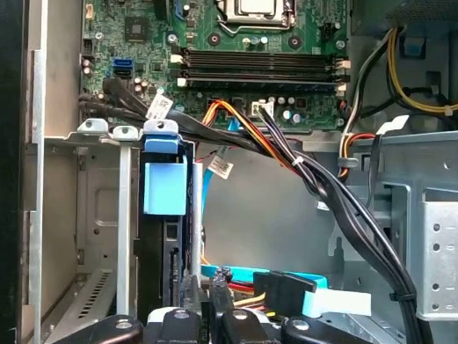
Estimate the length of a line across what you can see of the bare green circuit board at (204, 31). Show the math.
True span ~ 24.4 cm
Opposite edges: (83, 28), (346, 36)
Apparent span = sqrt((346 - 83)**2 + (36 - 28)**2) = 263 px
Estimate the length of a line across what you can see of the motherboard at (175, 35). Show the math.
True span ~ 24.5 cm
Opposite edges: (83, 35), (347, 35)
Apparent span = 347 - 83 = 264 px
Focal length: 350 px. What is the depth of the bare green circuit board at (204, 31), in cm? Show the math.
Depth = focal length * true span / apparent span = 350 * 24.4 / 263 = 32.5 cm
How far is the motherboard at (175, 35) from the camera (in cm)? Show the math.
Depth = focal length * true span / apparent span = 350 * 24.5 / 264 = 32.5 cm
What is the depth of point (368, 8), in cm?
30.6
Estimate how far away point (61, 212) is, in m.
0.275
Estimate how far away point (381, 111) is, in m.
0.335
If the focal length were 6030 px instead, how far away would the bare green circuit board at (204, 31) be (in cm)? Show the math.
Depth = focal length * true span / apparent span = 6030 * 24.4 / 263 = 559.4 cm
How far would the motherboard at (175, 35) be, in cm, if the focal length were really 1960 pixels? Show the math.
Depth = focal length * true span / apparent span = 1960 * 24.5 / 264 = 181.9 cm
